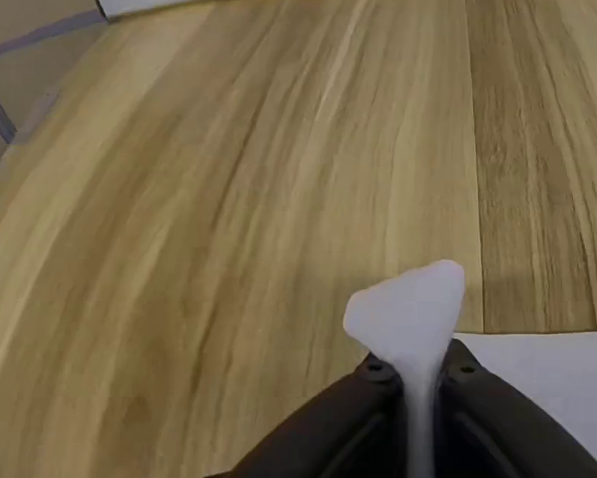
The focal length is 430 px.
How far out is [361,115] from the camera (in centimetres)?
22.0

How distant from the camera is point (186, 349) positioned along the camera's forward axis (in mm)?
174

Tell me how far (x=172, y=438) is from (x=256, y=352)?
49 mm

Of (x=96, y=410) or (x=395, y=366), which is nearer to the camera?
(x=395, y=366)

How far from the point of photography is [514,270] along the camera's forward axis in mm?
148

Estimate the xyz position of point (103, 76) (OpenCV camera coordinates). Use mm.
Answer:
(-178, -131, 340)

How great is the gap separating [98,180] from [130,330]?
11.3cm

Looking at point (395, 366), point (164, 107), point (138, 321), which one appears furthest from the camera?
point (164, 107)

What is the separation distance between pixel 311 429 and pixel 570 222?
0.444ft

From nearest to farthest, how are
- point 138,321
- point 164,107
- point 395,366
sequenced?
1. point 395,366
2. point 138,321
3. point 164,107

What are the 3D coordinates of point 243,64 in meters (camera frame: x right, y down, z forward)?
(-0.042, -0.118, 0.281)

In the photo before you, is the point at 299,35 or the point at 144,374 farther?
the point at 299,35

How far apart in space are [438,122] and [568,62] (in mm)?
95

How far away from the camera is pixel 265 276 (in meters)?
0.18

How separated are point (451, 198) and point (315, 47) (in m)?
0.16

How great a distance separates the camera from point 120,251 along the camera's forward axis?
0.22 m

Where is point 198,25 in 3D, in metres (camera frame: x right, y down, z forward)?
(-0.097, -0.180, 0.342)

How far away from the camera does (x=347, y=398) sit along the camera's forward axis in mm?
89

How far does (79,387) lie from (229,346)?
7.9 cm

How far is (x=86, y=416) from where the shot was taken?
17.0cm

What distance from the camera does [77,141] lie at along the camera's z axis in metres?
0.29

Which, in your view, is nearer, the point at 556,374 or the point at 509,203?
the point at 556,374

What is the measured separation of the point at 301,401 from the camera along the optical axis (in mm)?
149
